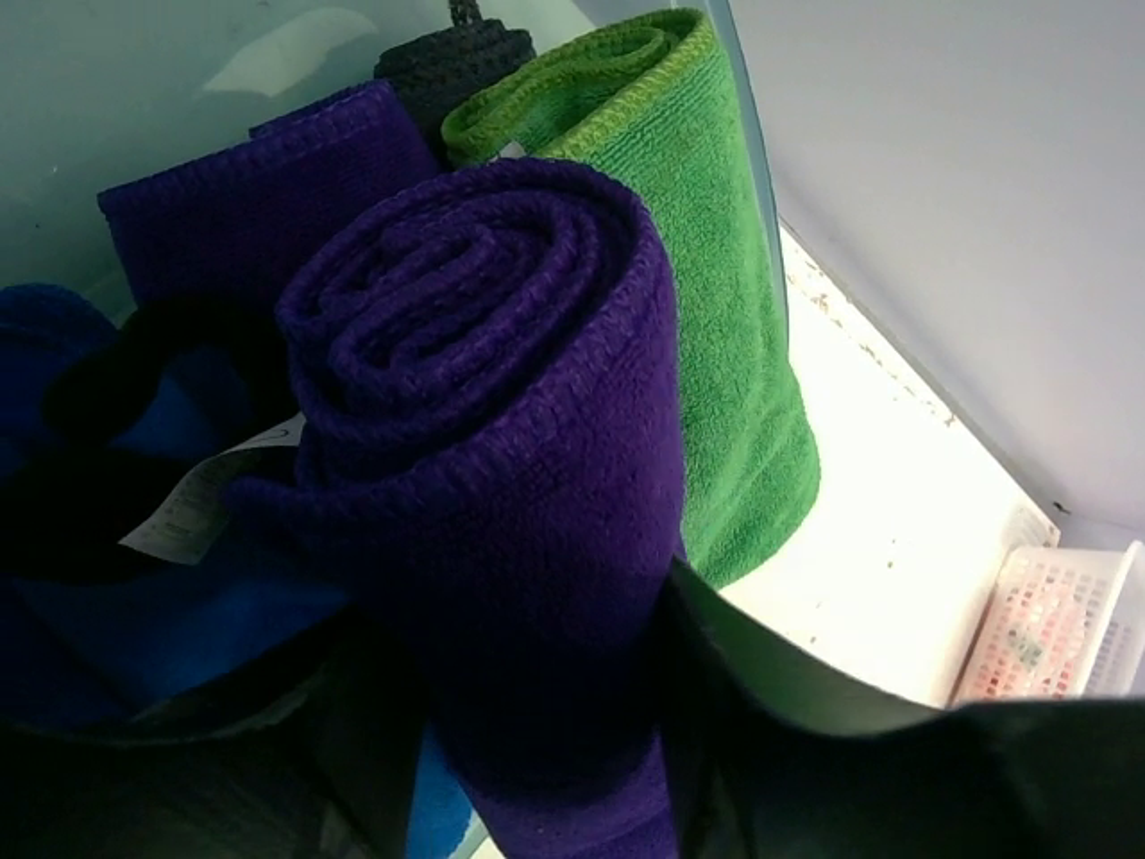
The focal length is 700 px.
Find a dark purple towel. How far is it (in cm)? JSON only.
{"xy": [487, 487], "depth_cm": 7.4}
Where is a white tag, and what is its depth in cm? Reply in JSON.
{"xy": [176, 535], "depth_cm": 11.1}
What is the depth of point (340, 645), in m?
0.090
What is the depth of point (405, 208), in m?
0.103
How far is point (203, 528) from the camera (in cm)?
11.4
